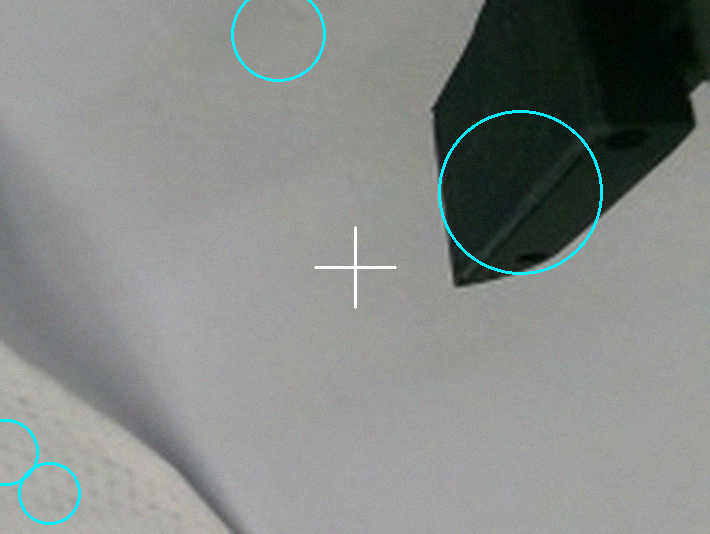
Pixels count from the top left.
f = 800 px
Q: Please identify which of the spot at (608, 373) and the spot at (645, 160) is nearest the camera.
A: spot at (645, 160)
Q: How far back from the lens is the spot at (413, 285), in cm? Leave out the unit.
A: 19.4
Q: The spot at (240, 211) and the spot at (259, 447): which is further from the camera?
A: spot at (259, 447)
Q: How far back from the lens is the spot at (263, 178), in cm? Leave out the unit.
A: 18.2
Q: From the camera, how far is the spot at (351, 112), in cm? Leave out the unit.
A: 17.3
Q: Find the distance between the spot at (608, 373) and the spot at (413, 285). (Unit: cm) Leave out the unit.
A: 5.0
